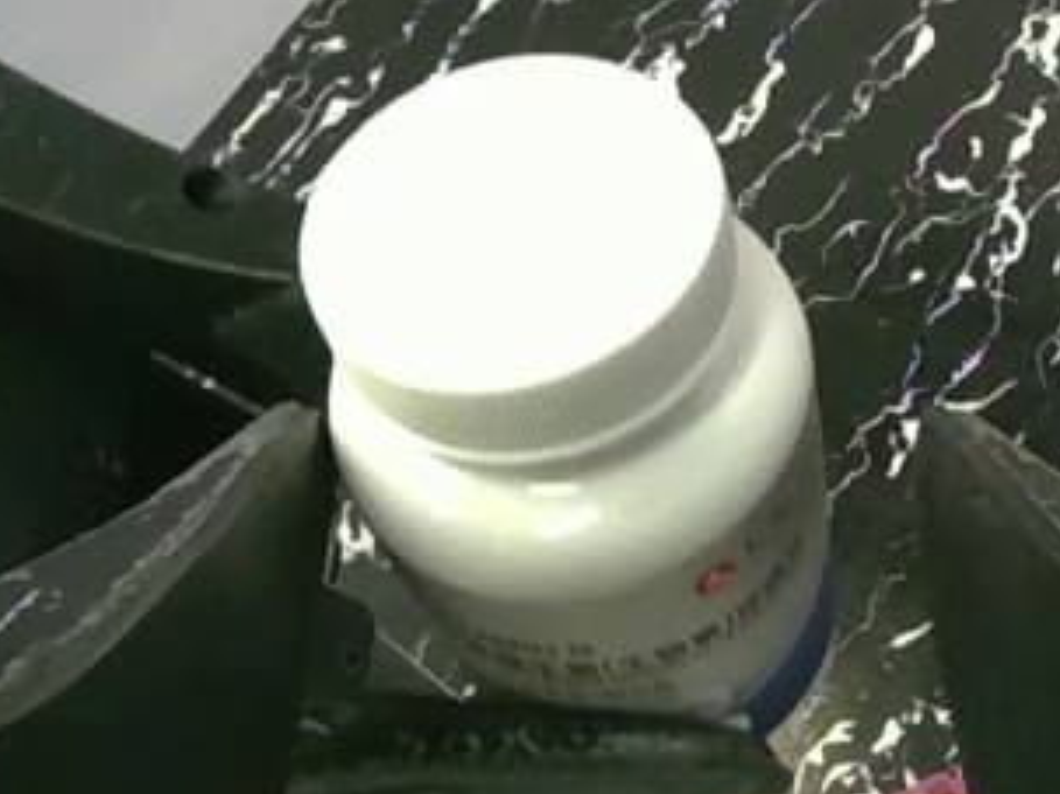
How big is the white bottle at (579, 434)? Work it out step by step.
Real size: about 7.0 cm
Edge pixels: (510, 61), (629, 704)
Apparent size = sqrt((629 - 510)^2 + (704 - 61)^2) = 654 px
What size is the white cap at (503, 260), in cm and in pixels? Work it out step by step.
Real size: about 3.8 cm
Edge pixels: (313, 308), (727, 205)
Apparent size = sqrt((727 - 313)^2 + (308 - 205)^2) = 427 px
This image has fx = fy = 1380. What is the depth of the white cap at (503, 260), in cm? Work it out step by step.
Distance = focal length * real size / apparent size = 1380 * 3.8 / 427 = 12.3 cm
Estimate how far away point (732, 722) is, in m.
0.158
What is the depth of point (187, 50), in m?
0.802
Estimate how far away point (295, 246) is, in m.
0.188
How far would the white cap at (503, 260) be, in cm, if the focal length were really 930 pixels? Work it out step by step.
Distance = focal length * real size / apparent size = 930 * 3.8 / 427 = 8.3 cm
